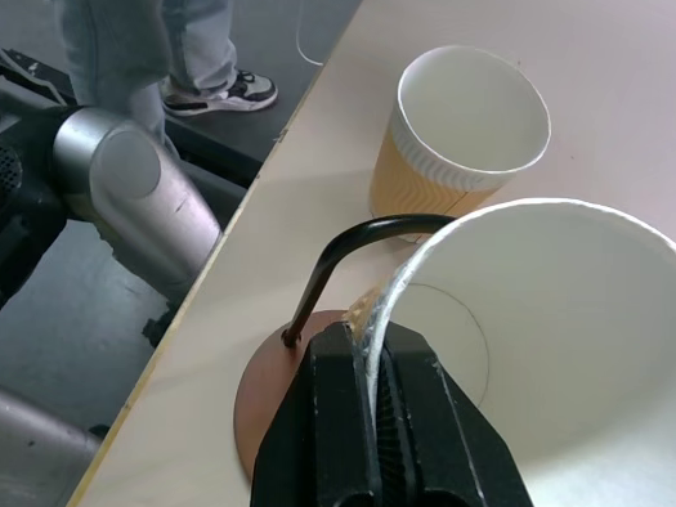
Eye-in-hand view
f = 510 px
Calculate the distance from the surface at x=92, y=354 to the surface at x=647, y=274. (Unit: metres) I'd say 1.10 metres.
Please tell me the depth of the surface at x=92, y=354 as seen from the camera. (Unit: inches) Looks like 40 inches.
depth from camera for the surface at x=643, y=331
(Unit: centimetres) The surface at x=643, y=331 sits about 11 centimetres away.
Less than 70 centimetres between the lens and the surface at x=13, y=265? yes
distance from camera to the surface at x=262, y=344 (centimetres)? Approximately 26 centimetres.
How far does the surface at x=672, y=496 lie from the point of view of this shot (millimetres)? Estimated at 105 millimetres.
